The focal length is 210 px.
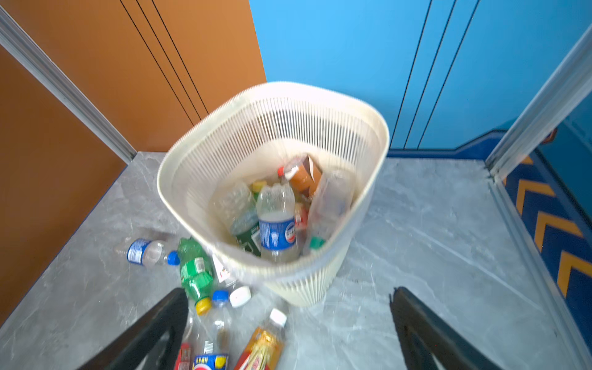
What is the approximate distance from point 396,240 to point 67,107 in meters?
0.985

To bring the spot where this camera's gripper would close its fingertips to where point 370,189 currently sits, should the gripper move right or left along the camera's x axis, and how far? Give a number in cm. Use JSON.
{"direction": "right", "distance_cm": 8.1}

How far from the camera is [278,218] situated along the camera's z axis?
0.300 meters

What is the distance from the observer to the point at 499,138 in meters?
0.516

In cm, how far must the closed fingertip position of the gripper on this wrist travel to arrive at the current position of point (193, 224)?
16.0

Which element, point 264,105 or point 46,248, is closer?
point 264,105

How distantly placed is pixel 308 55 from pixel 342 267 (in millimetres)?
434

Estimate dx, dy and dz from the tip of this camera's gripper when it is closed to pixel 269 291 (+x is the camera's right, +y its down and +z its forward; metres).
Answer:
(-0.039, 0.171, 0.343)

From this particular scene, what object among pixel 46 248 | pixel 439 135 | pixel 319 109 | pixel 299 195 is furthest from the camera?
pixel 46 248

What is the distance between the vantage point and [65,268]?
0.547m

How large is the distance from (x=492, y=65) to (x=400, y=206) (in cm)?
31.5

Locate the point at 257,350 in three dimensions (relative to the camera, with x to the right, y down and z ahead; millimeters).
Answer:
(-50, 258, 335)

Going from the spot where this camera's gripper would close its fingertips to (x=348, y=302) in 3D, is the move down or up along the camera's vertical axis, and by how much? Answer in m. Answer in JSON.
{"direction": "down", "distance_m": 0.175}

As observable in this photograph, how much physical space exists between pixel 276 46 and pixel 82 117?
67.7 cm

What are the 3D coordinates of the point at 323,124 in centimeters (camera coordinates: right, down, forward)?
(5.7, -8.5, 34.2)

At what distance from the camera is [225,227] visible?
0.340 metres

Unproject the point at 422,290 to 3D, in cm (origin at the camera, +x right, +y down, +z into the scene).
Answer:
(25.6, 19.9, 39.7)

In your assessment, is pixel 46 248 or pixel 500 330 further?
pixel 46 248

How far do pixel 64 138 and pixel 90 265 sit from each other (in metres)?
0.371

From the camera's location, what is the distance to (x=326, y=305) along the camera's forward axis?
40.7 cm

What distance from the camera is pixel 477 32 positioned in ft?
1.224

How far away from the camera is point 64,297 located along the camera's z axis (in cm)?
50.0

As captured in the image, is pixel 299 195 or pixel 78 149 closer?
pixel 299 195

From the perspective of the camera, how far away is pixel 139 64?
1.757 ft

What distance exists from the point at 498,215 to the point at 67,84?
1.175m

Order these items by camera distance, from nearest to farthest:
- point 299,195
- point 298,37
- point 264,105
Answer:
point 264,105, point 299,195, point 298,37

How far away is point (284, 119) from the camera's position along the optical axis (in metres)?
0.382
